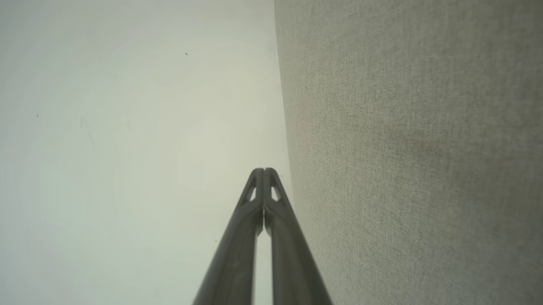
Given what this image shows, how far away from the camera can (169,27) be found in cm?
46.0

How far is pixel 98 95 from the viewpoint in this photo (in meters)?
0.455

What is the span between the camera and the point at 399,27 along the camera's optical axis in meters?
0.117

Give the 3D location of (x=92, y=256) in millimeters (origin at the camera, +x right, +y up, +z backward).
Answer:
(-499, -243, -555)

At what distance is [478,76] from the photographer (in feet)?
0.282

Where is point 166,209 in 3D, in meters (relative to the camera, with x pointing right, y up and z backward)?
(-0.293, -0.112, -0.575)

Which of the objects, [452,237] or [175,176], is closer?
[452,237]

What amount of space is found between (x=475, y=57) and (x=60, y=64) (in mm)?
663

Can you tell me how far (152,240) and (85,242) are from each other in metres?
0.166

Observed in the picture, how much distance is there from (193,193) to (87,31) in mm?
430

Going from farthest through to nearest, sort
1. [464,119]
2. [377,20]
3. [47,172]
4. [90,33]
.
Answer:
[47,172], [90,33], [377,20], [464,119]

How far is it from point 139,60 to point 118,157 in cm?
23.7

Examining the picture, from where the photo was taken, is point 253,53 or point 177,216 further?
point 177,216

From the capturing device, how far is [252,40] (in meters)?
0.502

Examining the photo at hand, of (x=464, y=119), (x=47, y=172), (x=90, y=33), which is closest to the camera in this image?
(x=464, y=119)

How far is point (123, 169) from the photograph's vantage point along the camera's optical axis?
20.35 inches

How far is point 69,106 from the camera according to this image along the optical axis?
1.464ft

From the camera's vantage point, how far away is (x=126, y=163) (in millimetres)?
516

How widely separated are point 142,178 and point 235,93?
1.081ft

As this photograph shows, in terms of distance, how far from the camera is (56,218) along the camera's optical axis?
509 mm

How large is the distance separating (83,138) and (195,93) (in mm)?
281

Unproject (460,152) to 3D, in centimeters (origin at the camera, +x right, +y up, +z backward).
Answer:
(9.1, 0.8, -9.7)

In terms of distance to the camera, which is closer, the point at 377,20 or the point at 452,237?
the point at 452,237
